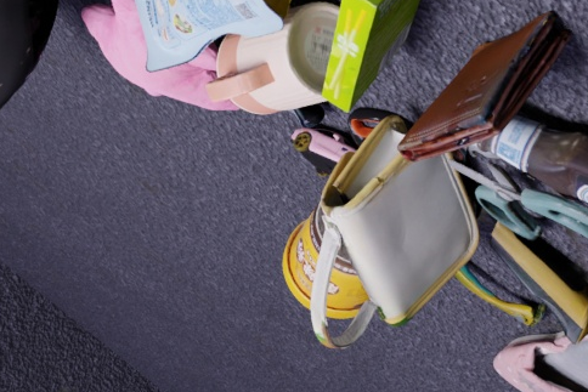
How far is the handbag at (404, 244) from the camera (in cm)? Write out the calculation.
Edges: (393, 115), (393, 324)
True size ≈ 17.8 cm
Size in pixels = 324 − 115 = 209 px
Focal length ≈ 1110 px
Depth = focal length × true size ÷ size in pixels = 1110 × 17.8 ÷ 209 = 94.5 cm
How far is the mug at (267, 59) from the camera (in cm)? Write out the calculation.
Edges: (208, 92), (338, 8)
True size ≈ 12.7 cm
Size in pixels = √((338 − 208)² + (92 − 8)²) = 155 px
Depth = focal length × true size ÷ size in pixels = 1110 × 12.7 ÷ 155 = 90.9 cm
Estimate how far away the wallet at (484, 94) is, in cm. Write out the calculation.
Edges: (552, 11), (430, 155)
True size ≈ 13.2 cm
Size in pixels = √((552 − 430)² + (155 − 11)²) = 189 px
Depth = focal length × true size ÷ size in pixels = 1110 × 13.2 ÷ 189 = 77.5 cm
